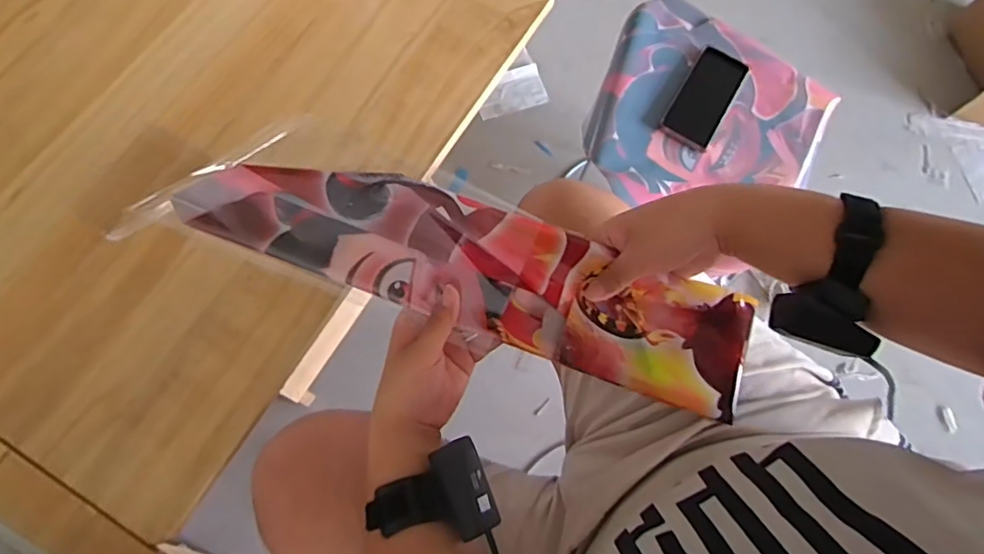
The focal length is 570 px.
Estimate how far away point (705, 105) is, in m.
0.813
